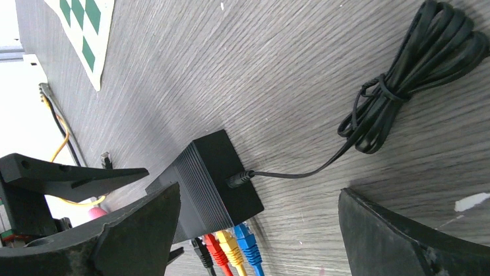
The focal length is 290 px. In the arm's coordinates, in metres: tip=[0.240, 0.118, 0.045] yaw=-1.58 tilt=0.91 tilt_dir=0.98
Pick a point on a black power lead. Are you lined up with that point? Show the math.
Black power lead: pixel (241, 178)
Going straight down, the gripper lands at: (298, 171)
Offset right in the image ~ -0.031 m
Offset up in the image ~ -0.011 m
Image right, in the arm's axes = (cos(yaw), sin(yaw)) = (cos(-1.58), sin(-1.58)) = (-0.009, -1.000)
Image up, in the arm's axes = (-sin(yaw), cos(yaw)) = (1.000, -0.009)
Move = offset right * image right + offset up * image up = -0.031 * (-0.009, -1.000) + (-0.011) * (1.000, -0.009) = (-0.011, 0.031) m
New position = tip + move = (0.240, 0.118) + (-0.011, 0.031) = (0.229, 0.149) m
Length of the move = sqrt((-0.011)**2 + 0.031**2) = 0.033 m
Lined up (within 0.02 m)? 0.033 >= 0.02, so no
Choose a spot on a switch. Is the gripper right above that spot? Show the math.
Switch: pixel (208, 177)
Going straight down, the gripper lands at: (298, 171)
Offset right in the image ~ -0.053 m
Offset up in the image ~ -0.014 m
Image right, in the arm's axes = (cos(yaw), sin(yaw)) = (cos(-1.58), sin(-1.58)) = (-0.009, -1.000)
Image up, in the arm's axes = (-sin(yaw), cos(yaw)) = (1.000, -0.009)
Move = offset right * image right + offset up * image up = -0.053 * (-0.009, -1.000) + (-0.014) * (1.000, -0.009) = (-0.014, 0.053) m
New position = tip + move = (0.240, 0.118) + (-0.014, 0.053) = (0.226, 0.171) m
Length of the move = sqrt((-0.014)**2 + 0.053**2) = 0.055 m
Lined up (within 0.02 m)? 0.055 >= 0.02, so no
